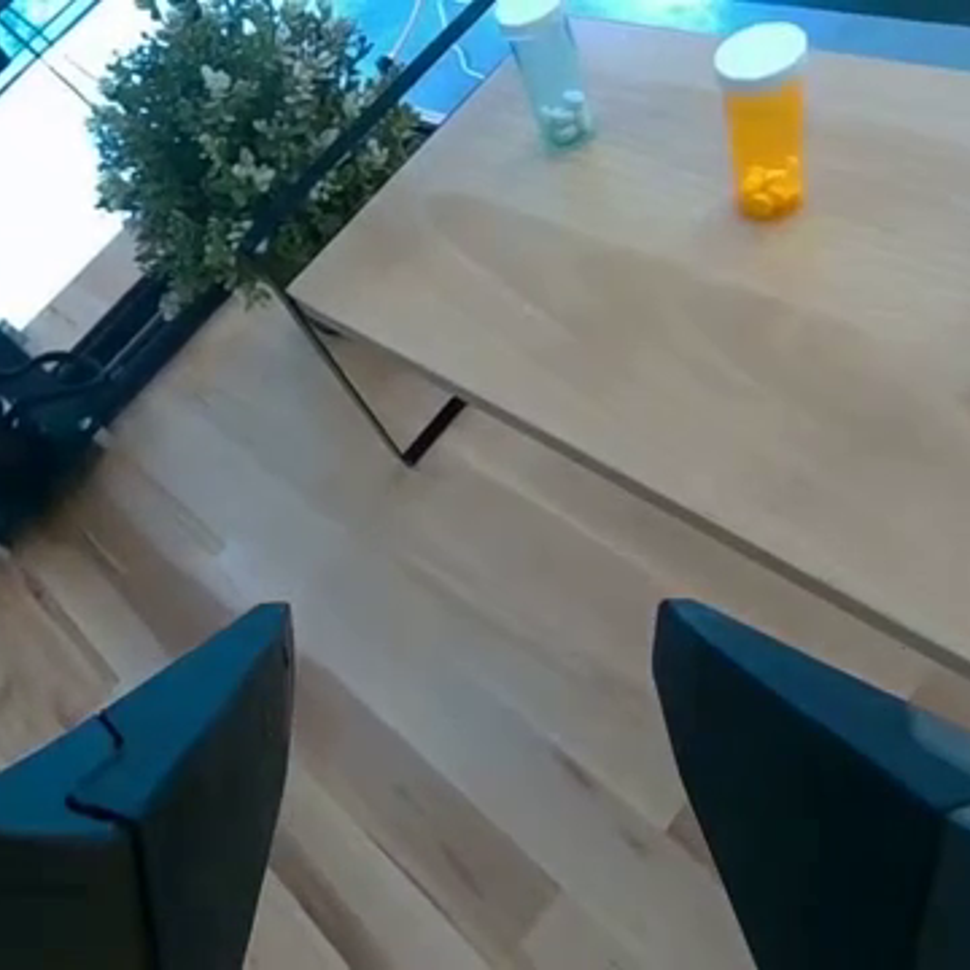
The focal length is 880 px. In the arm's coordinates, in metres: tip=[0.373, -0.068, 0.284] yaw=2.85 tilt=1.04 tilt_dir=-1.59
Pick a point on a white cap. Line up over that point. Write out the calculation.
White cap: pixel (761, 55)
Spot straight below the gripper: (695, 869)
Error right in the image ≈ 0.072 m
Error up in the image ≈ 0.211 m
Image right, in the arm's axes = (cos(yaw), sin(yaw)) = (cos(2.85), sin(2.85)) = (-0.958, 0.287)
Image up, in the arm's axes = (-sin(yaw), cos(yaw)) = (-0.287, -0.958)
Move = error right × image right + error up × image up = 0.072 × (-0.958, 0.287) + 0.211 × (-0.287, -0.958) = (-0.130, -0.181) m
Target = tip + move = (0.373, -0.068) + (-0.130, -0.181) = (0.243, -0.249) m
Length of the move = √((-0.130)² + (-0.181)²) = 0.223 m
Already lined up (within 0.02 m)? 0.223 ≥ 0.02, so no
